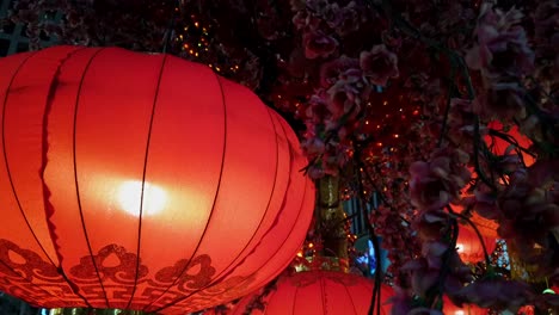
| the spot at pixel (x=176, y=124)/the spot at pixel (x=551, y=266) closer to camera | spot at pixel (x=551, y=266) |
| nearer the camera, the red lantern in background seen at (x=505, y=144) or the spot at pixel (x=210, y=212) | spot at pixel (x=210, y=212) |
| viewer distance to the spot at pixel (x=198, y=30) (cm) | 479 |
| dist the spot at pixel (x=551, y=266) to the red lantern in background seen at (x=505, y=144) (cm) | 196 |
